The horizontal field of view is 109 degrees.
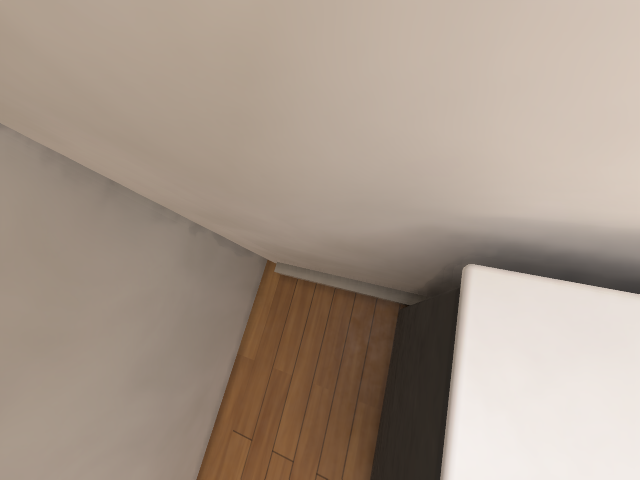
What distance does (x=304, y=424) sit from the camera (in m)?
0.971

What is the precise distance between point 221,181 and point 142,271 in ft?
1.574

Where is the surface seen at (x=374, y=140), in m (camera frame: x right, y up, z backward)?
(0.042, 0.076, -0.176)

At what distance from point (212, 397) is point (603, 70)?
1330 mm

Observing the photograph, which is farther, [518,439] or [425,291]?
[425,291]

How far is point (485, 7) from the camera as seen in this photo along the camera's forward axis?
0.091 meters

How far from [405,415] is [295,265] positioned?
759 millimetres

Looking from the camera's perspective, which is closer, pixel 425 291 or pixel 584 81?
pixel 584 81

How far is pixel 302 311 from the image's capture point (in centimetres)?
111.9

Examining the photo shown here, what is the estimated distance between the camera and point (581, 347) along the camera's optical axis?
19.2 cm

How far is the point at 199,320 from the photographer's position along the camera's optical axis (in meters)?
0.857

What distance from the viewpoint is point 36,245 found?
1.418 ft

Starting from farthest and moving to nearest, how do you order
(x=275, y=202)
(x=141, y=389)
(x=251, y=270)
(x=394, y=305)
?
(x=251, y=270), (x=394, y=305), (x=141, y=389), (x=275, y=202)

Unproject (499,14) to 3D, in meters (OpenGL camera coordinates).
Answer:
(0.072, 0.090, -0.092)

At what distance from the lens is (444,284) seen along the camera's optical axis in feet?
2.034

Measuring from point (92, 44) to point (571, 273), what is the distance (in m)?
0.566

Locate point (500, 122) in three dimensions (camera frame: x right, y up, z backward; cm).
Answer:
(10.6, 6.9, -13.6)

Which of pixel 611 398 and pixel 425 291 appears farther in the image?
pixel 425 291

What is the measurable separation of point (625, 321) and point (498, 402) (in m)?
0.124

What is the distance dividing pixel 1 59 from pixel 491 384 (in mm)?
509

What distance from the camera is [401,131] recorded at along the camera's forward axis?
161 millimetres

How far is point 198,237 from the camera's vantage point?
0.785 metres

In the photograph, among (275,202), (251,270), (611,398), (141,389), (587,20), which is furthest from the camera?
(251,270)
